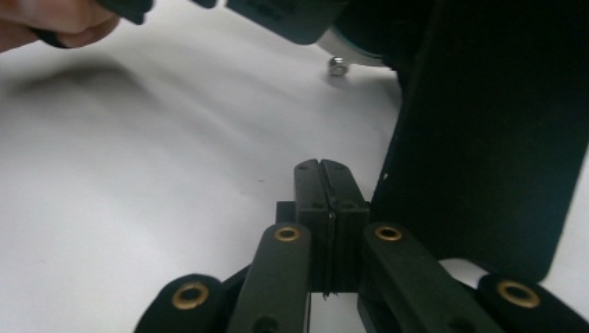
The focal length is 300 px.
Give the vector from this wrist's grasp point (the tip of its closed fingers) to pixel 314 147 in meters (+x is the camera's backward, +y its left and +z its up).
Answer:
(-0.033, -0.001, 0.015)

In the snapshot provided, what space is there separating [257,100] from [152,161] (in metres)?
0.06

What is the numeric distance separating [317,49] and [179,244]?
143 mm

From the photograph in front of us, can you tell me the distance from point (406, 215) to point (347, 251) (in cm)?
2.6

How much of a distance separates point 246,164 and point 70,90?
118 mm

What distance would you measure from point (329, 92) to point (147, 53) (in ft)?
0.39

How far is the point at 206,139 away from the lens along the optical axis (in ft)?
0.49

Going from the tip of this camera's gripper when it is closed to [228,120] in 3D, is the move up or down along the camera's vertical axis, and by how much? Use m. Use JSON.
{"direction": "up", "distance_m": 0.030}

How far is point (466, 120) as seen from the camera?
0.10 metres

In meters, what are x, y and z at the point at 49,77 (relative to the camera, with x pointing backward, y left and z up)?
(-0.178, 0.145, 0.053)

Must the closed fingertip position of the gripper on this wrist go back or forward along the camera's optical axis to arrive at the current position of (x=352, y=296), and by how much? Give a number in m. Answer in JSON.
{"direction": "back", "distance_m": 0.020}

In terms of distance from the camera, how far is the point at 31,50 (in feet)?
0.64

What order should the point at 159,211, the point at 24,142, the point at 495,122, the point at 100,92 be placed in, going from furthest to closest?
the point at 100,92, the point at 24,142, the point at 159,211, the point at 495,122

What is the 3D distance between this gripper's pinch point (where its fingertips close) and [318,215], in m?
0.04

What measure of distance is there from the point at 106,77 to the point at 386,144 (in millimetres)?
165

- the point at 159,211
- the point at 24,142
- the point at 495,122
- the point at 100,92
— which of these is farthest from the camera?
the point at 100,92

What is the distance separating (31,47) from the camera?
196 mm

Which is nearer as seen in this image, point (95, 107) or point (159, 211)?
point (159, 211)

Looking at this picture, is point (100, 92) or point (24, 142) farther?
point (100, 92)

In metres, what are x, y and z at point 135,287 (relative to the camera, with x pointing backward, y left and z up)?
(-0.107, 0.057, -0.044)

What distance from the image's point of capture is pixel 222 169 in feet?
0.45

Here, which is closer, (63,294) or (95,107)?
(63,294)

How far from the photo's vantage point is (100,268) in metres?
0.11

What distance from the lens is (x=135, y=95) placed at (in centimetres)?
16.8

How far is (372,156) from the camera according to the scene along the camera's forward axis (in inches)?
5.60

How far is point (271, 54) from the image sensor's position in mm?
189

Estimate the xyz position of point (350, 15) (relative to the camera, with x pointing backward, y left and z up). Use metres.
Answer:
(-0.118, -0.022, 0.059)
